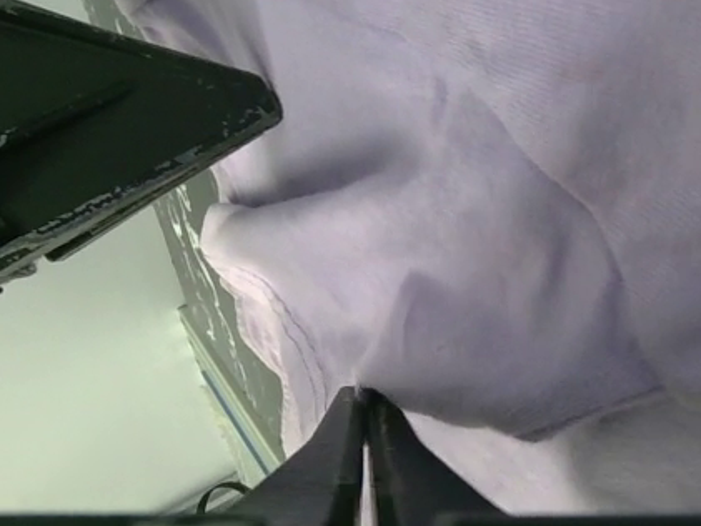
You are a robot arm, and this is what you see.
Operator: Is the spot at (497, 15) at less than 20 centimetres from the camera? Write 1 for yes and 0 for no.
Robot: 1
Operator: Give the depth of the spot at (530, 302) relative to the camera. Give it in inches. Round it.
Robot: Approximately 4 inches
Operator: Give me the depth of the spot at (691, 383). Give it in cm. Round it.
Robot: Approximately 9 centimetres
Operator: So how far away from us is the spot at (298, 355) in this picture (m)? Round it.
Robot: Approximately 0.24 metres
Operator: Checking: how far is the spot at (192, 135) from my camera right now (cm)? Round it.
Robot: Approximately 17 centimetres
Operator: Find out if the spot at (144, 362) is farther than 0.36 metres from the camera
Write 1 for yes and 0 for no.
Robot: 1
